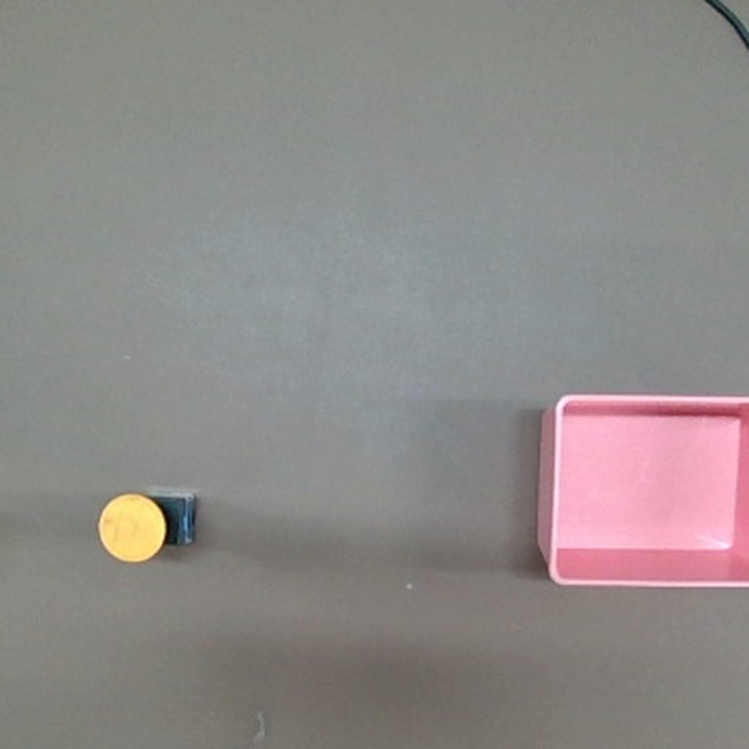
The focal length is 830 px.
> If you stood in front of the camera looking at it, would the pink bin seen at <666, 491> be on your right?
no
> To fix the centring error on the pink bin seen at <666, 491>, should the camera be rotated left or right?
right
